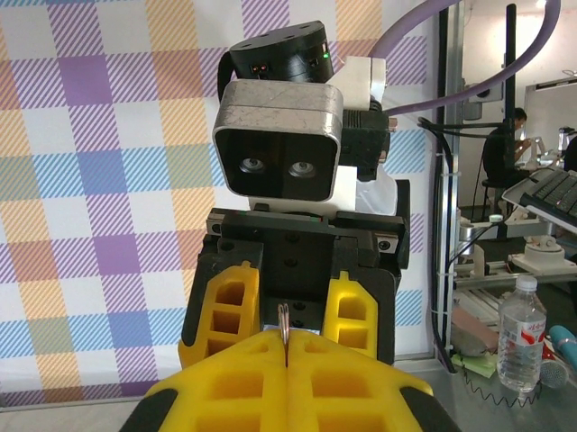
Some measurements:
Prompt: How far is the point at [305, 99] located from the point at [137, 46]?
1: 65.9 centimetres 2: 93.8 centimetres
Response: 1

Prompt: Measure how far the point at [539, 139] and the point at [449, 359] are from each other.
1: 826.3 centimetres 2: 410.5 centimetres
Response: 2

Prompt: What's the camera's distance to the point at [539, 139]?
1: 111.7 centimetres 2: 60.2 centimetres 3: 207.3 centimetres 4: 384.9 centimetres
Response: 4

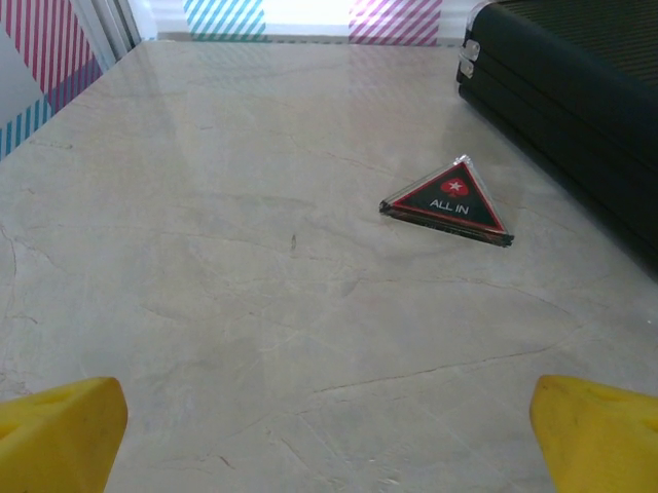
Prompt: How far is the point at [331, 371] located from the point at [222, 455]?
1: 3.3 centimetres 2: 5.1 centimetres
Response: 2

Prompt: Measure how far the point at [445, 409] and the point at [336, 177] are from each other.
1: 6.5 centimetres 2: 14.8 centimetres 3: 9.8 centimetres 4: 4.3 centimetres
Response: 2

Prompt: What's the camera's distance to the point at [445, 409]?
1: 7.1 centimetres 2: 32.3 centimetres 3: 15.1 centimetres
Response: 3

